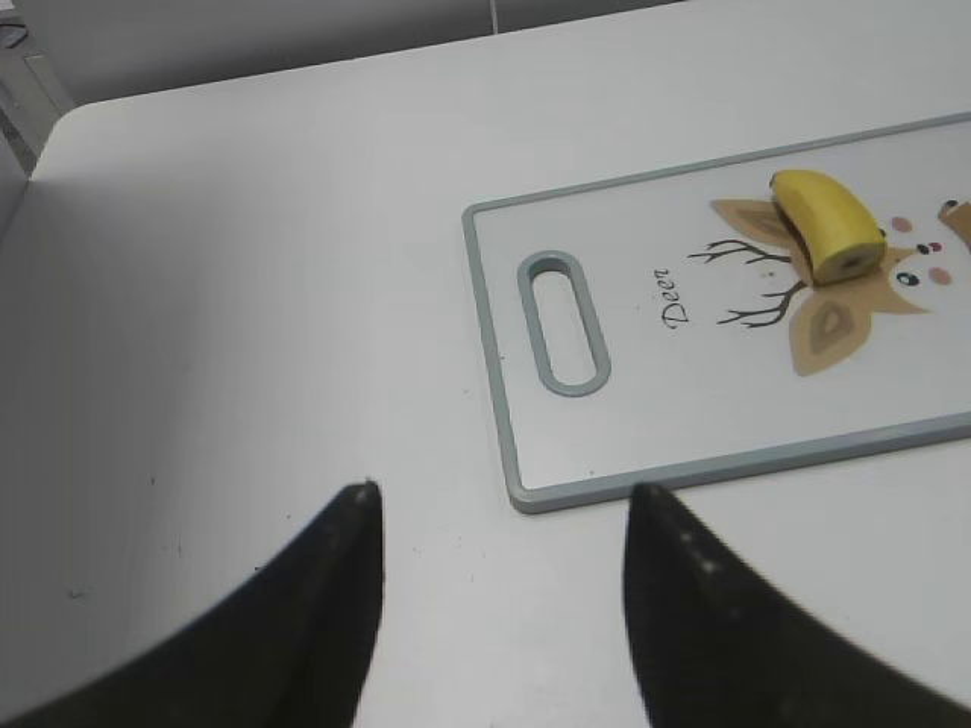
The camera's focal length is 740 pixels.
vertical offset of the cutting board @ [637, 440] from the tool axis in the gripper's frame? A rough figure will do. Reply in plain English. You'd move 10 centimetres down.
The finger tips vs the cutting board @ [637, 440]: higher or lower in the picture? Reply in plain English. The finger tips are lower in the picture.
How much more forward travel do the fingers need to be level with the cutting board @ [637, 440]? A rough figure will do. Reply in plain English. That'd be 23 centimetres.
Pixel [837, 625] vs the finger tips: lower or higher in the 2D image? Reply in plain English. In the 2D image, pixel [837, 625] appears lower than the finger tips.
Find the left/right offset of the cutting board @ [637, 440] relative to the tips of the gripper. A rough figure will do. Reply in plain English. Something like 7 centimetres to the right.
